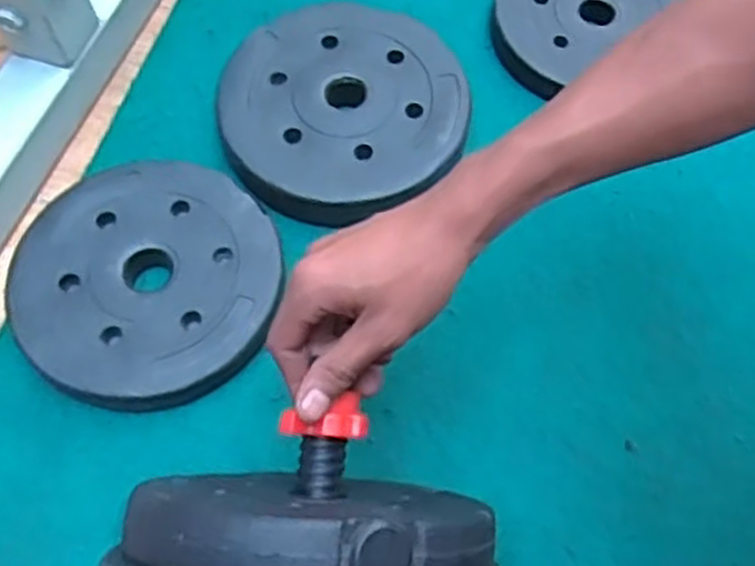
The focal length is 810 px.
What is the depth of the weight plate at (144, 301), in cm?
55.7
